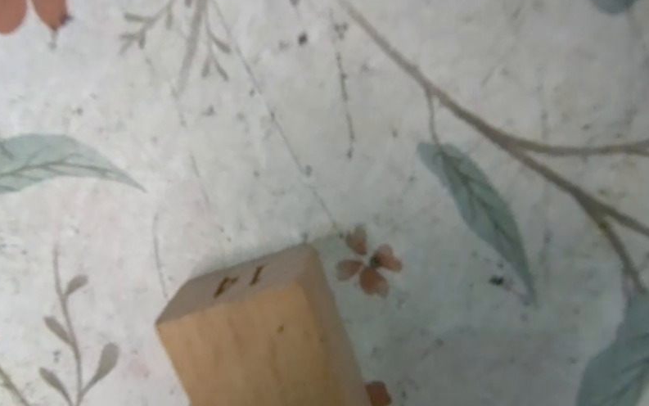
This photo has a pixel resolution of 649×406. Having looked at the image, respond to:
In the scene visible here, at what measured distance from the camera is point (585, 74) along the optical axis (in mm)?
80

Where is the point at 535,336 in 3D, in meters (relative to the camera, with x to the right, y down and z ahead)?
(0.036, 0.021, 0.093)

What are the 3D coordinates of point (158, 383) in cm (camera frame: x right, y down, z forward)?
(-3.2, 3.2, 10.3)

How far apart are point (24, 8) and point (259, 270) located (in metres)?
0.052

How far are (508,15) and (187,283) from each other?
0.211 ft

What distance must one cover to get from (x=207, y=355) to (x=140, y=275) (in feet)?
0.072

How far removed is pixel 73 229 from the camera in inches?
3.76

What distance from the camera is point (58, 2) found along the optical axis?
85 mm

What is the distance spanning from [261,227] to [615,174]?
5.6 centimetres

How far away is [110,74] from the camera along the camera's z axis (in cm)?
8.7

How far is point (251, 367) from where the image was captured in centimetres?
8.3

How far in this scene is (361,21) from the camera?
0.081 metres

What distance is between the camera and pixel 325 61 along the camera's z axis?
83mm

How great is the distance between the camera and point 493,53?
8.1 cm

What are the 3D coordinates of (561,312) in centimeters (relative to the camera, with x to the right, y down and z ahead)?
(3.9, 1.7, 9.1)

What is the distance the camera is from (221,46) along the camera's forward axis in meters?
0.084

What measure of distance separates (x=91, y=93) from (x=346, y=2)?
42 mm
